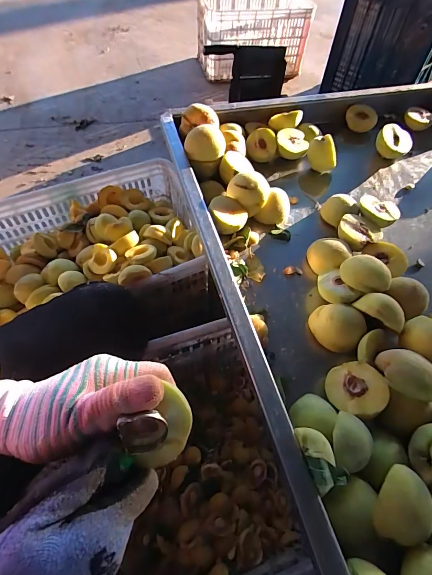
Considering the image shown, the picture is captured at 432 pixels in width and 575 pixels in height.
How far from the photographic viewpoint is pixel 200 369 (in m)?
0.658

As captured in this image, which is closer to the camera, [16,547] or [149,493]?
[16,547]

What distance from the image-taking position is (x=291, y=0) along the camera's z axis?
1.478 m

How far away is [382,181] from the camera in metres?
0.606

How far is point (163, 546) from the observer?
0.476 metres

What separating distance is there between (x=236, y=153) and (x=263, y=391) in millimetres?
410

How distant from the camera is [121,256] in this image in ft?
2.249

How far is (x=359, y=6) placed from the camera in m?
0.985

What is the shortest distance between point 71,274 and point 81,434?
506 mm

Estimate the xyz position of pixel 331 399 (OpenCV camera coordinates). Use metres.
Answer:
(0.128, 0.124, 0.356)

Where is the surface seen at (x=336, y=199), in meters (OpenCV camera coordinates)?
(0.198, -0.145, 0.530)

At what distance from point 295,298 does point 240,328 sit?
4.96 inches

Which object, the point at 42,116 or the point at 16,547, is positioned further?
the point at 42,116

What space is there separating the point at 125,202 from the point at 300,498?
2.291 ft

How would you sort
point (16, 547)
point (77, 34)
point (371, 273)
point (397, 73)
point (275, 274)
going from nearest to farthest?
point (16, 547) < point (371, 273) < point (275, 274) < point (397, 73) < point (77, 34)

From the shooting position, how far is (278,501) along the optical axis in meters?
0.536

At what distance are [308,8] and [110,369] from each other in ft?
6.076

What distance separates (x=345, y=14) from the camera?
107.5cm

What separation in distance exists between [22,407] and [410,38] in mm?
1304

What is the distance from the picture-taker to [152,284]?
627 mm

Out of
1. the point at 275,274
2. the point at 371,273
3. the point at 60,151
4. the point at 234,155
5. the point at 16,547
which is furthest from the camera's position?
the point at 60,151

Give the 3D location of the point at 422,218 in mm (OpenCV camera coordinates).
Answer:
(353, -119, 550)

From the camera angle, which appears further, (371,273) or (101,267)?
(101,267)
